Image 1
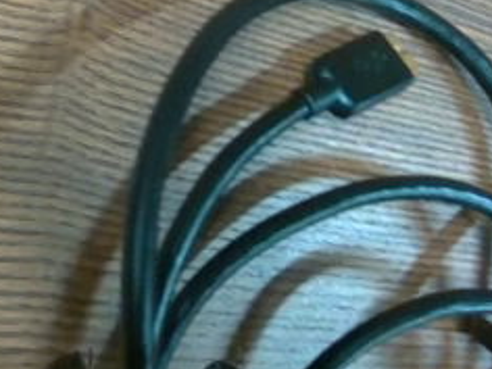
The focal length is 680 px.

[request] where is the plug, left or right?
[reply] right
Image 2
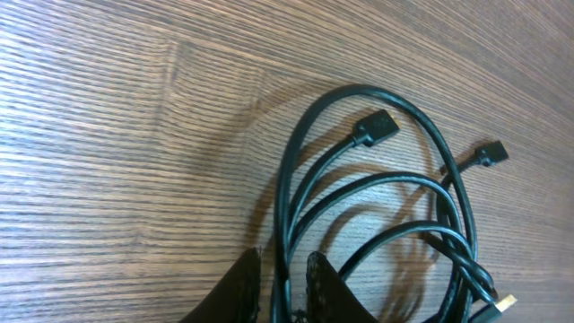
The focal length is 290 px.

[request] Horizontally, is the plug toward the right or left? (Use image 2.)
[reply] right
